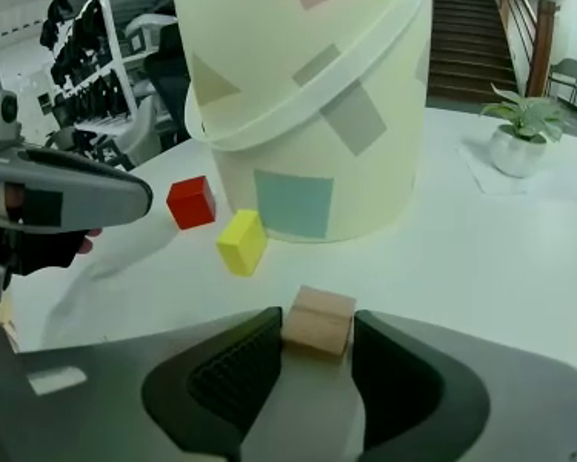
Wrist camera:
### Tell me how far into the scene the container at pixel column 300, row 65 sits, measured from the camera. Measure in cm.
Approximately 8.2 centimeters.

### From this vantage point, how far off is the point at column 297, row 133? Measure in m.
Approximately 0.103 meters.

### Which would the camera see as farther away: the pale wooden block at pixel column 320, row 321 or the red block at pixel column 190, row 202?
The red block.

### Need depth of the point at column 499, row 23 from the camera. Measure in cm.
Approximately 163.2 centimeters.

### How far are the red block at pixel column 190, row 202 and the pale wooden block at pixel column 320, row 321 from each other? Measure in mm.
Approximately 129 millimeters.

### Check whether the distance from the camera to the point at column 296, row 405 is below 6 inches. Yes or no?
Yes.

